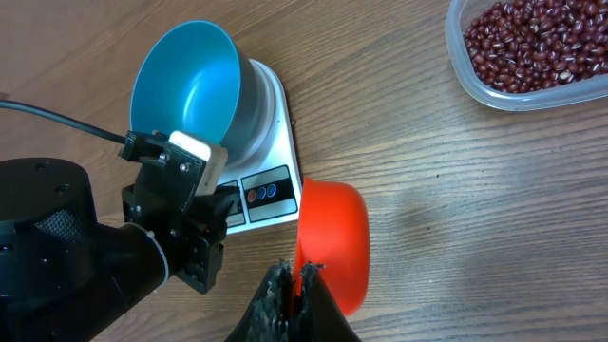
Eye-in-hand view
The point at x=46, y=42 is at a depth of 0.632 meters.
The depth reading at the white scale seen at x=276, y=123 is 0.363 meters.
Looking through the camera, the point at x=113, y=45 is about 0.596 meters away.
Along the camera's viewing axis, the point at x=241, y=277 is 0.388 meters out.
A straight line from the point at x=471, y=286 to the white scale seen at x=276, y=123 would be 0.256 meters long.
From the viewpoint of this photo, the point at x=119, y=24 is 0.595 meters away.
